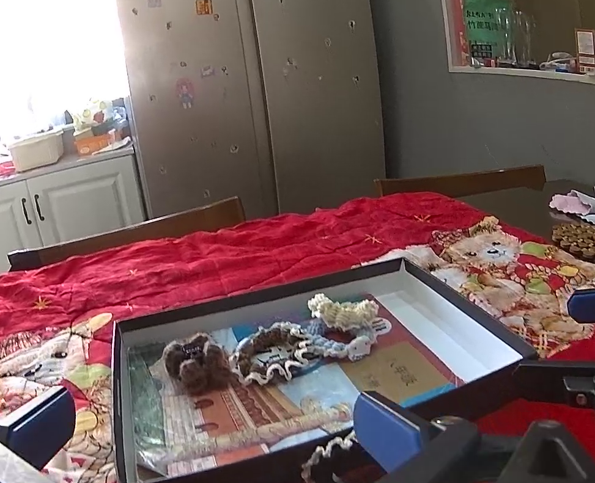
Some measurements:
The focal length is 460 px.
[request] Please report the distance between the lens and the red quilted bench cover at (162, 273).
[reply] Estimated at 0.578 meters.
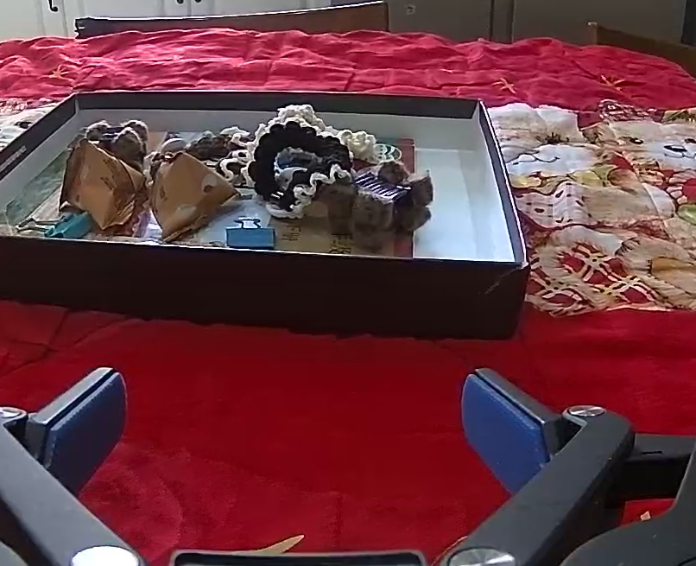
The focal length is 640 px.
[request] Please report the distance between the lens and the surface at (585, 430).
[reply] Estimated at 0.091 meters.
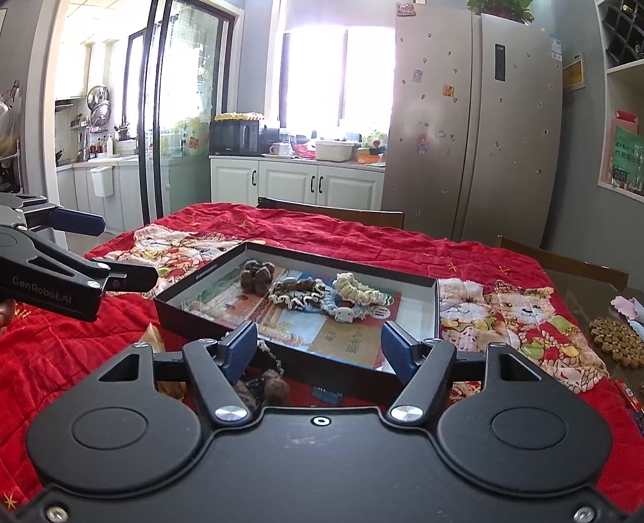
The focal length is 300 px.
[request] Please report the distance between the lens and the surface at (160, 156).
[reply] Estimated at 1.813 meters.
